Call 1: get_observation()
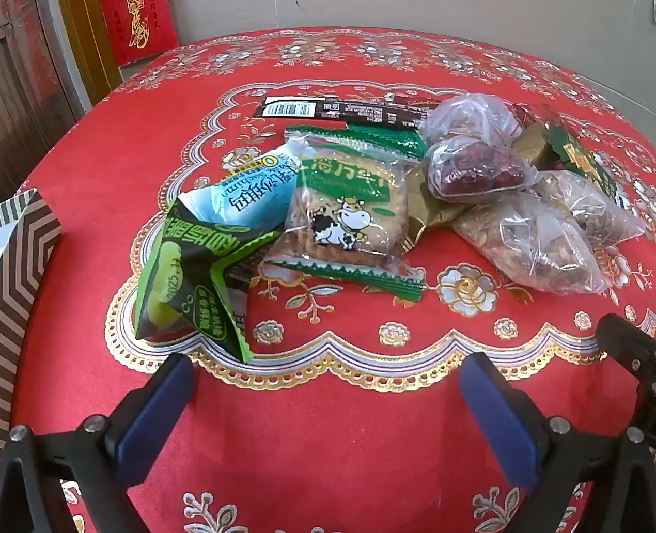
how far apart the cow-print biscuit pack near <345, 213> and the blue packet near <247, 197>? approx. 1.8in
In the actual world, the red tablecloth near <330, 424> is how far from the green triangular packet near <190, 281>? approx. 2.7in
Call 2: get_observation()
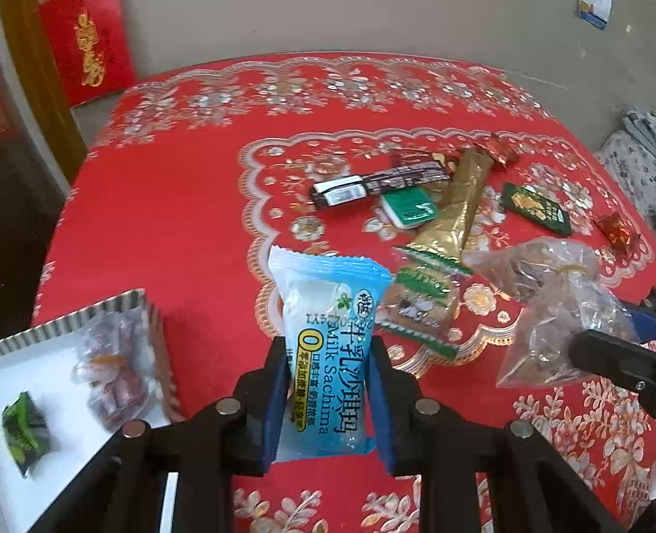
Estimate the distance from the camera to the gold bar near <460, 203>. approx. 10.6in
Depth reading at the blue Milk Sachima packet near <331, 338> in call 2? approx. 4.2in
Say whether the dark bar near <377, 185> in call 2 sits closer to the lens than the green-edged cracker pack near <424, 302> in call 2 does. no
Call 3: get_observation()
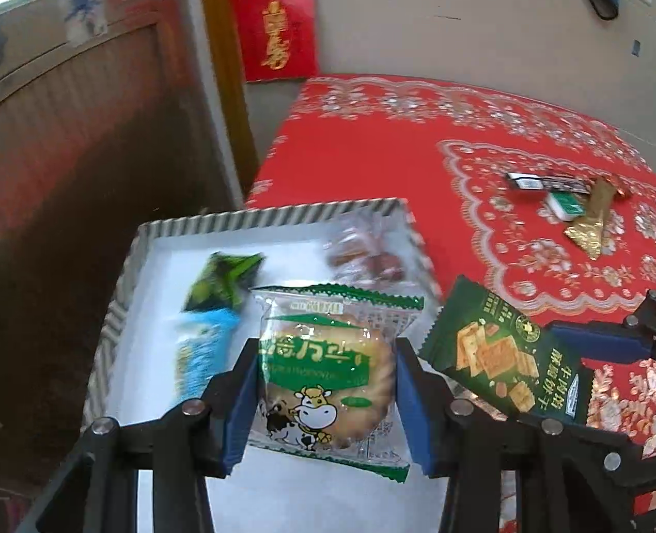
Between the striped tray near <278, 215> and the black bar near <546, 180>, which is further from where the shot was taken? the black bar
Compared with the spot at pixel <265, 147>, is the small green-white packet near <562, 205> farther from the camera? no
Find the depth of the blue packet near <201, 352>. approx. 7.1in
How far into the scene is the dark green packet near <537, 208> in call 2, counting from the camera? approx. 11.6in
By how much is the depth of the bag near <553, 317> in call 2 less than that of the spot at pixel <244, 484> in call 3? 1.5in
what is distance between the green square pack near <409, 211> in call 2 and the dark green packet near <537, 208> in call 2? approx. 6.8in
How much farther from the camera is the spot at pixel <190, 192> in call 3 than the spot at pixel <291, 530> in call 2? 17.7in
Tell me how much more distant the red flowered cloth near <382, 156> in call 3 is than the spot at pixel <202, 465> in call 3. approx. 11.9in
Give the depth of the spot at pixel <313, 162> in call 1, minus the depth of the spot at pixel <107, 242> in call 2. -4.7in
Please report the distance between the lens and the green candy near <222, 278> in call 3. approx. 8.3in
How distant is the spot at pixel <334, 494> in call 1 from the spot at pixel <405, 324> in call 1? approx. 2.9in
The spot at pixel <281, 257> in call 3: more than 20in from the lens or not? no
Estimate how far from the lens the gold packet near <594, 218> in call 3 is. approx. 10.6in
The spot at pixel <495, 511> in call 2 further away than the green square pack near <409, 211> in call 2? no
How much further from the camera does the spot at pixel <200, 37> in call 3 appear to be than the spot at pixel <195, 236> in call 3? approx. 8.3in
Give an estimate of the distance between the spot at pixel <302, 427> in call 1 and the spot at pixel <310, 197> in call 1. approx. 3.3in
